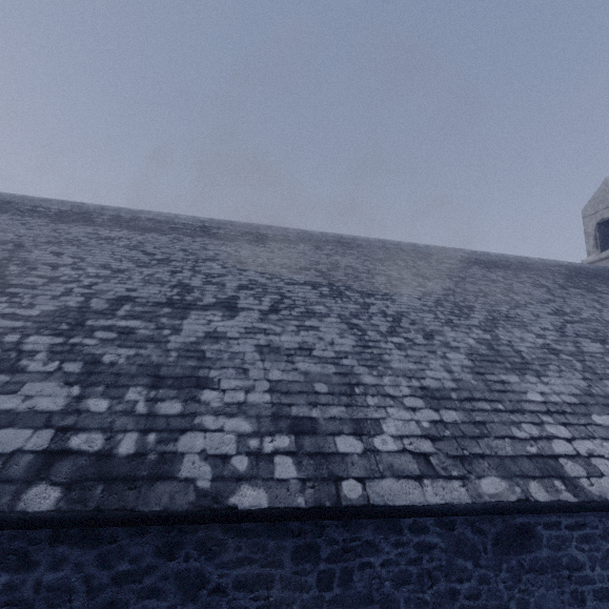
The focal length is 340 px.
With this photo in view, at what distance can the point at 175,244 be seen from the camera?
9.20 meters

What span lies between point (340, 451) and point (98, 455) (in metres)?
2.83

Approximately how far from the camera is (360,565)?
379cm

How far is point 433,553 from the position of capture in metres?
3.99

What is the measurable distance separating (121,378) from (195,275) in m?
3.54

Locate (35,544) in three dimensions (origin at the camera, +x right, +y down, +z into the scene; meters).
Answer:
(-2.63, 2.35, 3.22)

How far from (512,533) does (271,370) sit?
3781mm

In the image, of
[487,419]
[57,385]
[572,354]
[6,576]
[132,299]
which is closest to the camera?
[6,576]

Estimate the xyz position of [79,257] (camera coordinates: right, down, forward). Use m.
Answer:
(-5.19, -1.09, 7.67)

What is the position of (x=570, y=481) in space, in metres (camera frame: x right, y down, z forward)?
(3.55, 2.36, 4.53)

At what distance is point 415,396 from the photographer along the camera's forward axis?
17.8 ft

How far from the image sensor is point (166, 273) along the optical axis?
24.9ft

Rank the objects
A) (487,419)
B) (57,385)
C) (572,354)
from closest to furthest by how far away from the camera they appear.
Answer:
(57,385) → (487,419) → (572,354)

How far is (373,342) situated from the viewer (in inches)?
255

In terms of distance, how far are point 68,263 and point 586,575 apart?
33.7 feet

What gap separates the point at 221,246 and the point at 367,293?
4353 millimetres

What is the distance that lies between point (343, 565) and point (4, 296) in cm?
690

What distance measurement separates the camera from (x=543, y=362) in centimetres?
693

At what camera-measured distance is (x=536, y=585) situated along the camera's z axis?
13.7ft

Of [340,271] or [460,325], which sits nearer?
[460,325]

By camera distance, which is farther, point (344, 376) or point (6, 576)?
point (344, 376)

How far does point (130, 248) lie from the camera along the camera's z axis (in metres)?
8.51

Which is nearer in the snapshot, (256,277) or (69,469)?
(69,469)
